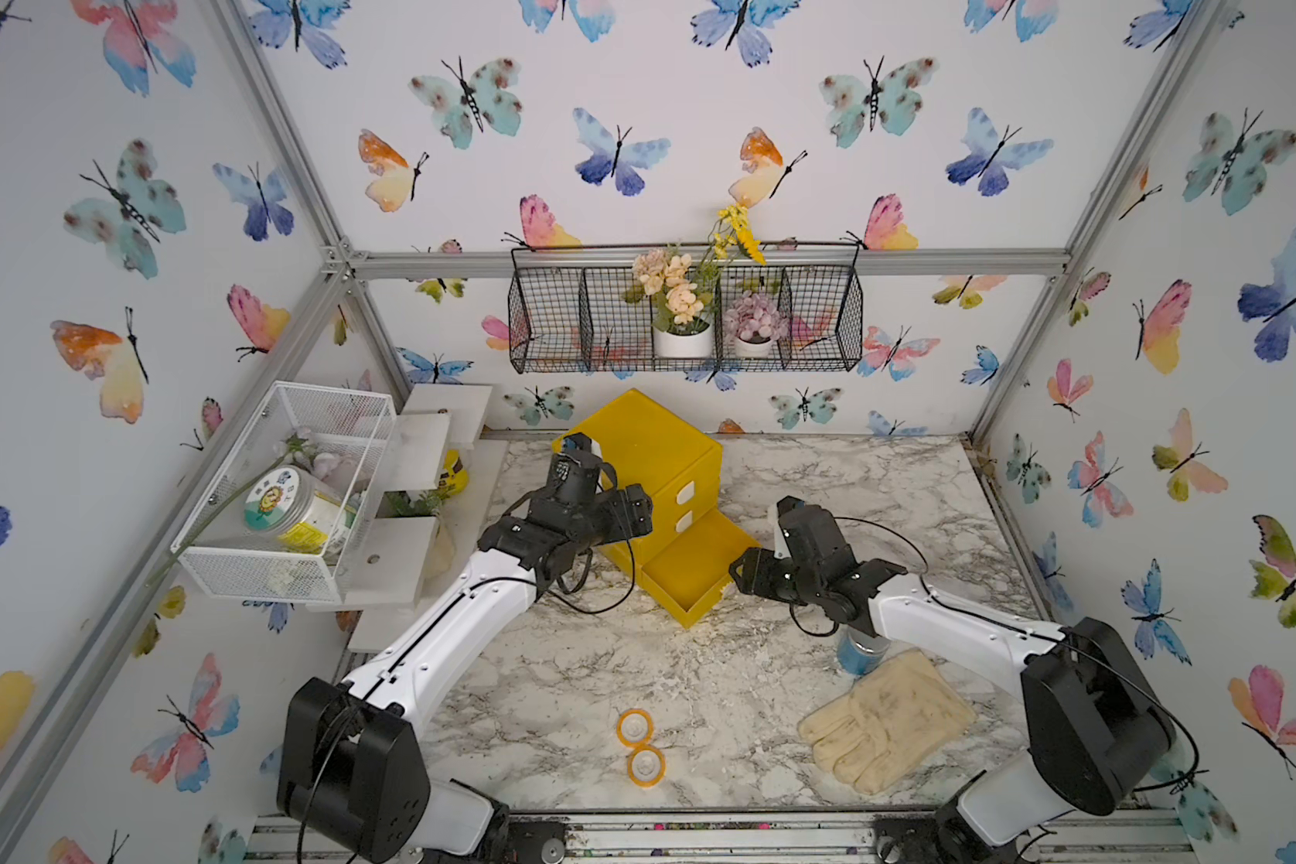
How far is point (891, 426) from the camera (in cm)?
125.3
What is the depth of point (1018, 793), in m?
0.561
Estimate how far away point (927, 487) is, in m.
1.155
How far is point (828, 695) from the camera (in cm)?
89.3
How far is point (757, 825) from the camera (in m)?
0.782
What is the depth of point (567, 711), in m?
0.877
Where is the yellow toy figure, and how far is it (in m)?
(454, 475), 1.079 m
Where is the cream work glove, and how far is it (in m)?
(866, 733), 0.847 m
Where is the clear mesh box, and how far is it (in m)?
(327, 451), 0.762 m
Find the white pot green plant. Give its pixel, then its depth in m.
(394, 504), 0.966 m
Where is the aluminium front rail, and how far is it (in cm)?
(802, 848), 76.9 cm
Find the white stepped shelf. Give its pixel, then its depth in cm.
(434, 506), 95.8 cm
